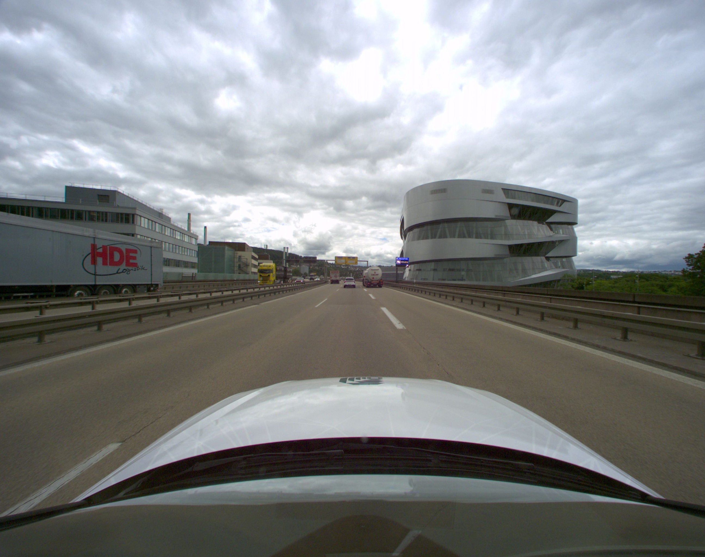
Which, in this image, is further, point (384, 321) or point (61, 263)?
point (61, 263)

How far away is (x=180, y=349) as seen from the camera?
18.9 feet

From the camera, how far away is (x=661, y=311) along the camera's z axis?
611cm

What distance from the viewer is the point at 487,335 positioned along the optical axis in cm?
677

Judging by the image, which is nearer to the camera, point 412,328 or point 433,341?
point 433,341

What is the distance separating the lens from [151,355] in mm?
5327

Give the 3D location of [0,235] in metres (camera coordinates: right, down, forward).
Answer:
(-13.92, -1.59, 10.28)

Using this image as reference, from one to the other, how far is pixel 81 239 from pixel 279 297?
1152 centimetres

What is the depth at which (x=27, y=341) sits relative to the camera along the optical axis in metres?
5.88

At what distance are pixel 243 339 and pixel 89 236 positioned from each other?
1356cm

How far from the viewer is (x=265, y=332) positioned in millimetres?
7576

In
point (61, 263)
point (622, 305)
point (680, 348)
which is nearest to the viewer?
point (680, 348)

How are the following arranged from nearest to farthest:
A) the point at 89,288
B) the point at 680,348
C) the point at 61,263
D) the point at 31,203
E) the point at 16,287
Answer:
the point at 680,348 → the point at 16,287 → the point at 61,263 → the point at 89,288 → the point at 31,203

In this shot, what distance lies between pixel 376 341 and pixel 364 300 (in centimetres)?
1153

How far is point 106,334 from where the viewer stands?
6.88m

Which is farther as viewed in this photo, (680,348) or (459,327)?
(459,327)

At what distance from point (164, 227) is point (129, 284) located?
180 feet

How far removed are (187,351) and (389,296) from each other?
1740 cm

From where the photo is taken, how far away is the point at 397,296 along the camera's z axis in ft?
70.9

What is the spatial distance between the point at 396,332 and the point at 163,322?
25.7ft

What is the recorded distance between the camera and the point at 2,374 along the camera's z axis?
13.9 ft

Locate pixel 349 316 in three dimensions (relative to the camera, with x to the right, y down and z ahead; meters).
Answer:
(-0.33, 1.56, 10.43)

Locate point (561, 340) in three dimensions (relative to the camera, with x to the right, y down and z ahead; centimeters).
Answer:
(481, 147, 622)
